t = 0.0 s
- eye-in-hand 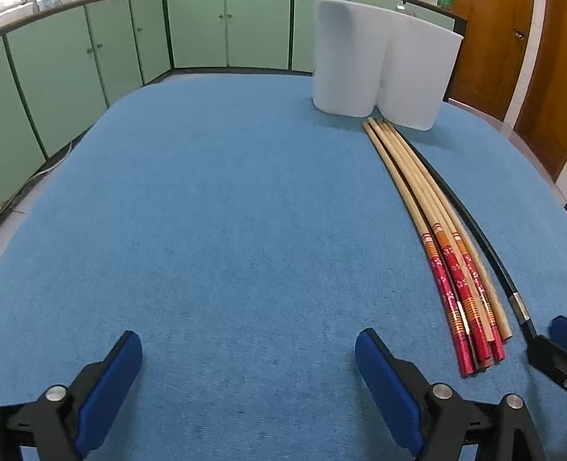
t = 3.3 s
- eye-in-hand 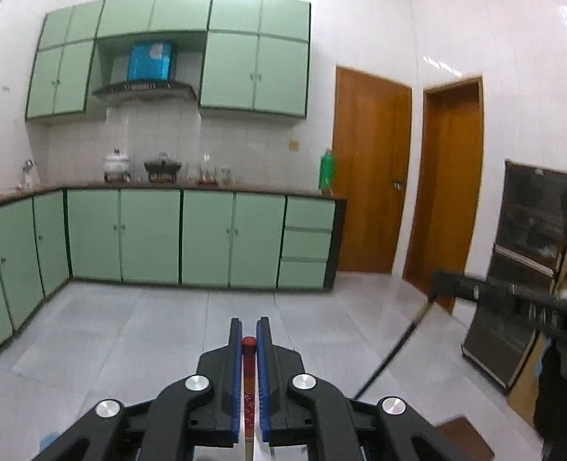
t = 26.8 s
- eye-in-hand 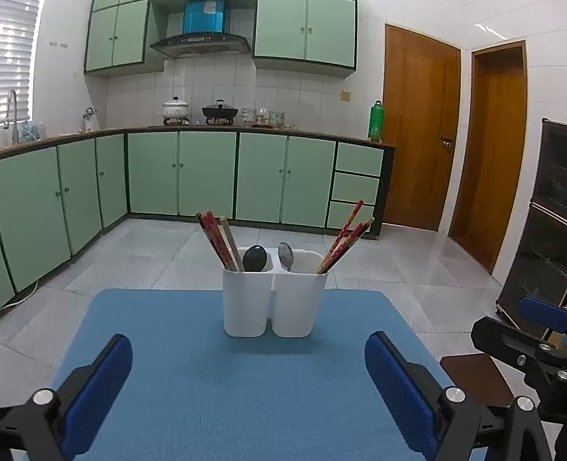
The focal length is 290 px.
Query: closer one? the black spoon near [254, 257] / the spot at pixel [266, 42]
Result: the black spoon near [254, 257]
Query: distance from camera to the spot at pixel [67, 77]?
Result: around 1708 millimetres
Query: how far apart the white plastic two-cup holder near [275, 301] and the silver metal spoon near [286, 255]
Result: around 72 millimetres
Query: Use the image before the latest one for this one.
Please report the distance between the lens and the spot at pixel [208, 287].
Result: around 2179 millimetres
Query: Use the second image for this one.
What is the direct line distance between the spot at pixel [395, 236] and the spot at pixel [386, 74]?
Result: around 1728 millimetres
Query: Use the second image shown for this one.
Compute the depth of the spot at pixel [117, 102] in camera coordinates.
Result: around 2047 millimetres
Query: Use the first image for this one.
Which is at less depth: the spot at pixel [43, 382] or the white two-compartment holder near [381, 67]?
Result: the spot at pixel [43, 382]
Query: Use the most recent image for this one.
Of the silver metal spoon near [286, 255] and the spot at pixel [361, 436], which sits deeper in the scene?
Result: the silver metal spoon near [286, 255]
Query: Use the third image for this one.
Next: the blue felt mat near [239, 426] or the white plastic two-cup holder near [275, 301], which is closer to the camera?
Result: the blue felt mat
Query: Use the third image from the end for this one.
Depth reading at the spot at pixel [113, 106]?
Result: around 292 millimetres
